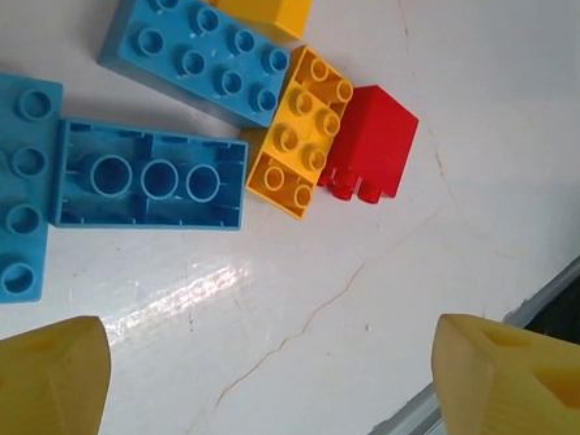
Trimming the image from the top edge downward, which of the yellow brick @ (288, 153) or the blue brick @ (172, 42) stays visible longer?
The yellow brick.
If the robot collected items in top-down order as shown in the photo, which of the yellow brick @ (288, 153) or the blue brick @ (172, 42) would be collected later?
The yellow brick.
Would the blue brick @ (172, 42) survive a crop that discards the left half of the image?
No.
